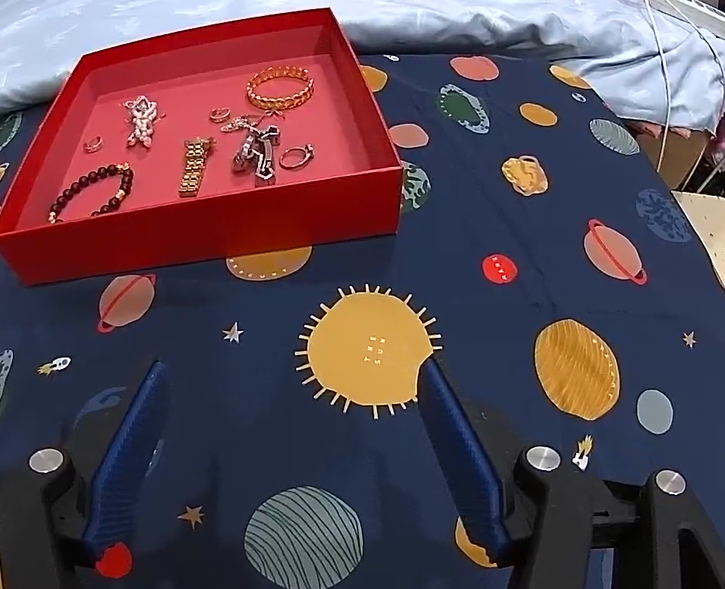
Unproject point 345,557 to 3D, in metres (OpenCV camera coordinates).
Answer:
(-0.003, 0.110, 0.175)

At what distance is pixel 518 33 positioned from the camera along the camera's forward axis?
411 mm

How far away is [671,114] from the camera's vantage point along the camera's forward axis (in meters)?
0.448

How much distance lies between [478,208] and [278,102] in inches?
7.00

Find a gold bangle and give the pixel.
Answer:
(281, 86)

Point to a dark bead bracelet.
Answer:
(91,193)

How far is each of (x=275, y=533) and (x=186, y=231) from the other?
6.25 inches

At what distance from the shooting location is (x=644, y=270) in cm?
26.2

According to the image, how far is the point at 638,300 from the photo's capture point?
9.77 inches

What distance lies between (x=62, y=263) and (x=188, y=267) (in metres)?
0.079

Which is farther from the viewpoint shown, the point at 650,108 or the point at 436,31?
the point at 650,108

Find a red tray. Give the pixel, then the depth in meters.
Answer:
(207, 240), 0.246 meters

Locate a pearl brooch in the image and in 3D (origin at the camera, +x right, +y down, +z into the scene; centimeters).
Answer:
[140, 119], at (-17.4, -13.8, 32.5)

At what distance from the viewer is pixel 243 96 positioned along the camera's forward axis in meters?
0.363

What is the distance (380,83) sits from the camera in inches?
14.64

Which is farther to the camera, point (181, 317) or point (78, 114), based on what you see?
point (78, 114)

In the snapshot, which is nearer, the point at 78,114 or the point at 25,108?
the point at 78,114

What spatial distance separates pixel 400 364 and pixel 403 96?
23.7 cm

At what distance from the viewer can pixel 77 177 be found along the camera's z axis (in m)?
0.306

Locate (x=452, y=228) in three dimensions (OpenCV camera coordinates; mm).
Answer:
(54, -38, 277)

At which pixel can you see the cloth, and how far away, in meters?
[442,271], 0.259 meters

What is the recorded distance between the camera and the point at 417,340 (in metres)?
0.234
